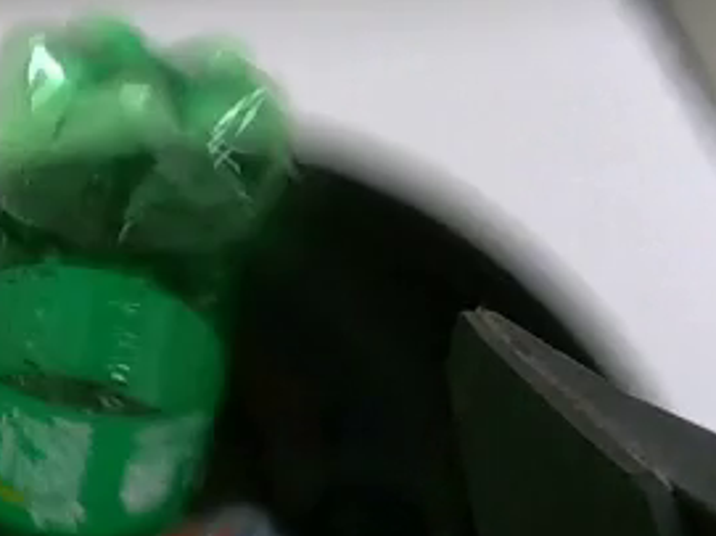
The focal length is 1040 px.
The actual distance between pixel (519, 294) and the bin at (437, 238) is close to 2.6 cm.
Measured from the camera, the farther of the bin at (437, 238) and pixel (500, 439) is the bin at (437, 238).
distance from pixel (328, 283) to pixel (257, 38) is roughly 33.5 cm
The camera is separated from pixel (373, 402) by 33.8 cm.
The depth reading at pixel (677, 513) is 8.4 cm.
